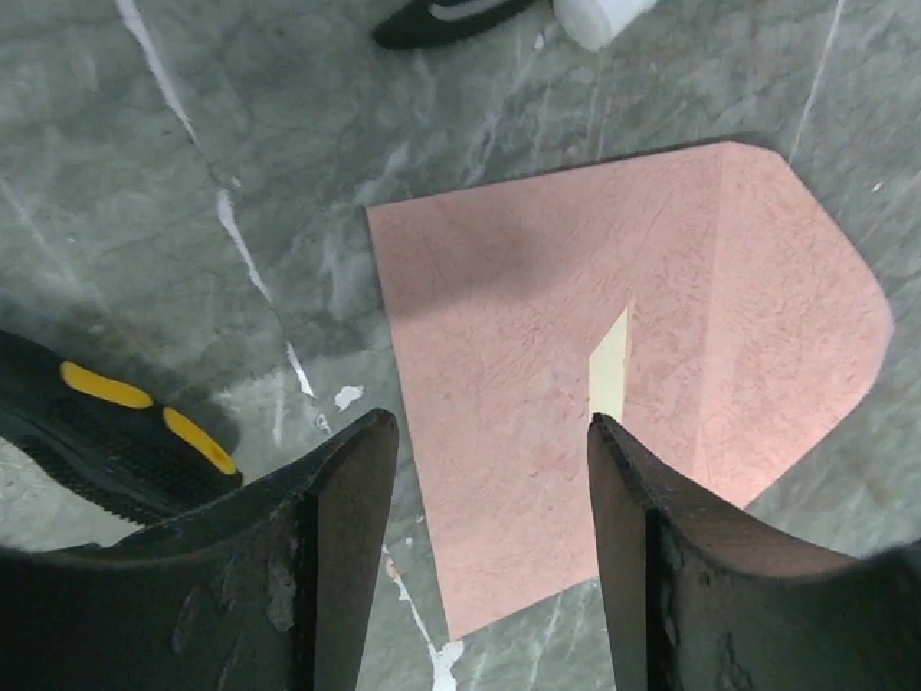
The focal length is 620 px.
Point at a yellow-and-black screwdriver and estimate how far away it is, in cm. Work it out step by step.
Position in the image: (117, 445)
Edges: (31, 457), (81, 366)
Apparent size = √((81 - 31)² + (457 - 366)²) = 104 px
Physical size ≈ 2.0 cm
Distance = focal length · physical size / apparent size = 620 · 2.0 / 104 = 11.9 cm
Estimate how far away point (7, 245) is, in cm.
12.6
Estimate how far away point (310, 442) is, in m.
0.175
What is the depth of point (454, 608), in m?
0.228
